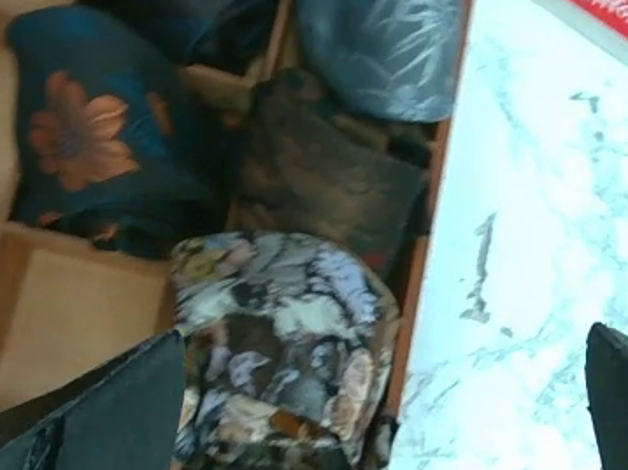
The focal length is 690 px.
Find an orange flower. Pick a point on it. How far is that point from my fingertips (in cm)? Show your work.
Where the fingertips would meet: pixel (384, 346), depth ~ 14.9 cm
Orange flower: pixel (72, 135), depth ~ 22.7 cm
Forward = object depth - fingertip depth = 22.7 - 14.9 = 7.8 cm
Right of the fingertips ~ -10.4 cm
Down from the fingertips ~ -6.0 cm
Straight-line distance = sqrt(forward**2 + right**2 + down**2) = sqrt(7.8**2 + (-10.4)**2 + (-6.0)**2) = 14.3 cm
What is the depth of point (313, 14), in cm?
29.4
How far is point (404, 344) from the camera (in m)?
0.305
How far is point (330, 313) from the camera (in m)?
0.242
